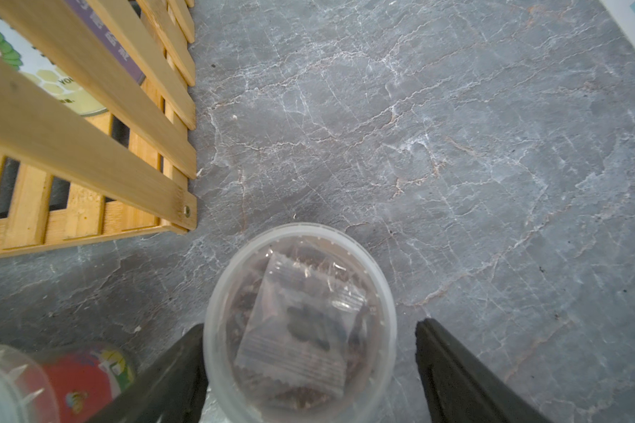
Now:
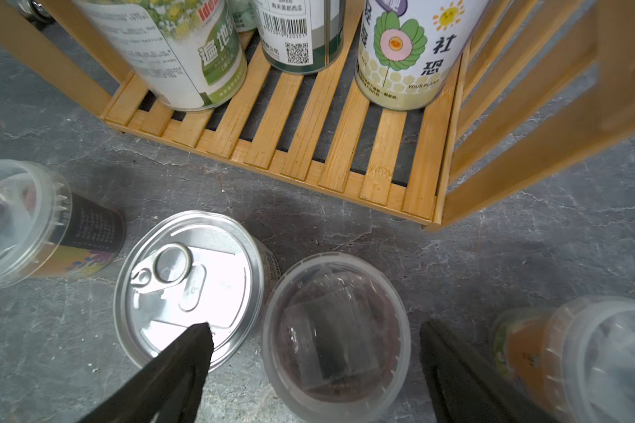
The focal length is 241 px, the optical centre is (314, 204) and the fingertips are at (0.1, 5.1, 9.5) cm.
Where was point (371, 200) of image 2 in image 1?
[77, 236]
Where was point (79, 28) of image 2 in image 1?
out of view
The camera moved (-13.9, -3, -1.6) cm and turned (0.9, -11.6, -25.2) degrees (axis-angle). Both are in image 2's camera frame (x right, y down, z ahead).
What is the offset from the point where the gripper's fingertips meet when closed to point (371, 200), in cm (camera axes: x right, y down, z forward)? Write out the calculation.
In image 1: (77, 236)
Lens distortion: small
With the camera's turn undone = (77, 236) rotated by (-0.9, 11.6, 25.2) degrees = (164, 156)
Shift in x = 164 - 371 = -207 px
Pixels from centre = 164 - 314 = -150 px
Depth = (focal length * move right - pixels from centre * move ahead) / shift = (241 * (-13.9) - (-150) * (-1.6)) / (-207) = (-3349.9 - 240) / (-207) = -3589.9 / (-207) = 17.3 cm
Right of the camera = (x - centre x) * depth / focal length = (371 - 314) * 17.3 / 241 = 4.1 cm
Down from the camera = (y - centre y) * depth / focal length = (200 - 204) * 17.3 / 241 = -0.3 cm
Offset = (right, down, depth) - fingertips = (4.1, -0.3, 17.3) - (0.1, 5.1, 9.5) = (4.0, -5.4, 7.8) cm
Would the fingertips close on that exact spot? no
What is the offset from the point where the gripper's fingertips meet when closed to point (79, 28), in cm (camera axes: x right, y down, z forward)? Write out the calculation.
In image 1: out of view, so can't triangulate
Depth by eye: about 17.5 cm
Right of the camera: about -17.2 cm
Down from the camera: about -11.9 cm
Offset = (right, down, depth) - fingertips = (-17.2, -11.9, 17.5) - (0.1, 5.1, 9.5) = (-17.3, -17.0, 8.0) cm
Would the fingertips close on that exact spot? no
